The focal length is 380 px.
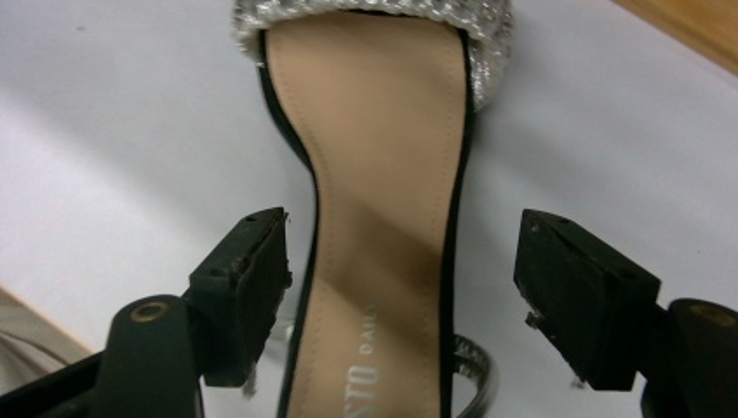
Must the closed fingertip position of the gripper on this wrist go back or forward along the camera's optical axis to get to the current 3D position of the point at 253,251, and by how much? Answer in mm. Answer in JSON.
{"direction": "back", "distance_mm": 34}

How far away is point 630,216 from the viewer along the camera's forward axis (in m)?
0.15

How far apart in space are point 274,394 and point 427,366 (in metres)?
0.08

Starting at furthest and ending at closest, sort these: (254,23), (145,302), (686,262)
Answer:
(686,262)
(254,23)
(145,302)

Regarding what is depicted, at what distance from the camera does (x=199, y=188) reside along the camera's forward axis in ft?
0.54

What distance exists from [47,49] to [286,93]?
0.12m

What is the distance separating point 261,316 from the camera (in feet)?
0.26

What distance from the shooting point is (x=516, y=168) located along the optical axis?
0.518 feet

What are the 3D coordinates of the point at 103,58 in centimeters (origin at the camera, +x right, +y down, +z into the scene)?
(-11.9, -6.7, 16.8)

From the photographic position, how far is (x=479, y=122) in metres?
0.16

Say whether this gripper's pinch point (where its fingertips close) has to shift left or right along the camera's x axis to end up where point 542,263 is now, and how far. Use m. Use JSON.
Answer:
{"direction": "right", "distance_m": 0.031}

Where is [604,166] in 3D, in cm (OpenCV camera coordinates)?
(9.8, -1.7, 15.6)

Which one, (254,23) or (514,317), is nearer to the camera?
(254,23)

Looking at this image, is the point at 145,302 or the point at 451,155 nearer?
the point at 145,302

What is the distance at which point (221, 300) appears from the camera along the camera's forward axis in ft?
0.22

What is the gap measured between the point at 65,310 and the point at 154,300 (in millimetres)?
142

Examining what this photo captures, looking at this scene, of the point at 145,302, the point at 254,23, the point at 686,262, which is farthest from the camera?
the point at 686,262

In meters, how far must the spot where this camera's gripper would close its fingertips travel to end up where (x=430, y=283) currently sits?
0.02

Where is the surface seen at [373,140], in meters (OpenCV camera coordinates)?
(0.002, -0.025, 0.141)

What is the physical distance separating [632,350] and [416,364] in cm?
6.1

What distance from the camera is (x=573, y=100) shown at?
15.7 centimetres

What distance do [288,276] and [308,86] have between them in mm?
73

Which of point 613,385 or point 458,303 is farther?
point 458,303

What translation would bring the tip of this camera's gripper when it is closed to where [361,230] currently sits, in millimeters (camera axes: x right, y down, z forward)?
(-11, 1, 16)

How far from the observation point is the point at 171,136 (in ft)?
0.55

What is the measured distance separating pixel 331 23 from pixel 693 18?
14.0 cm

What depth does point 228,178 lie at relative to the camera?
0.540 ft
